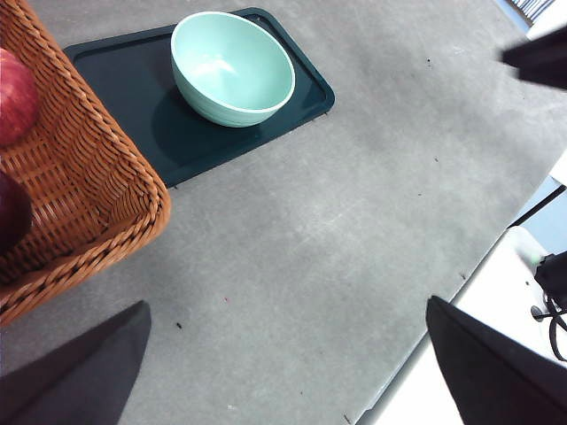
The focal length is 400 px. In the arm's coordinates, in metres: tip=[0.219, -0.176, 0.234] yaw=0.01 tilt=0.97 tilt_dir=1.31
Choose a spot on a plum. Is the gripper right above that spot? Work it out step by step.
Plum: pixel (11, 213)
Spot straight below the gripper: (188, 402)
Error right in the image: about -0.129 m
Error up in the image: about 0.091 m
Image right, in the arm's axes = (cos(yaw), sin(yaw)) = (cos(0.01), sin(0.01)) = (1.000, 0.010)
Image up, in the arm's axes = (-sin(yaw), cos(yaw)) = (-0.010, 1.000)
Move = error right * image right + error up * image up = -0.129 * (1.000, 0.010) + 0.091 * (-0.010, 1.000) = (-0.130, 0.090) m
New position = tip + move = (0.219, -0.176) + (-0.130, 0.090) = (0.089, -0.086) m
Distance to move = sqrt((-0.130)^2 + 0.090^2) = 0.158 m
Lined up (within 0.02 m)? 0.158 >= 0.02, so no
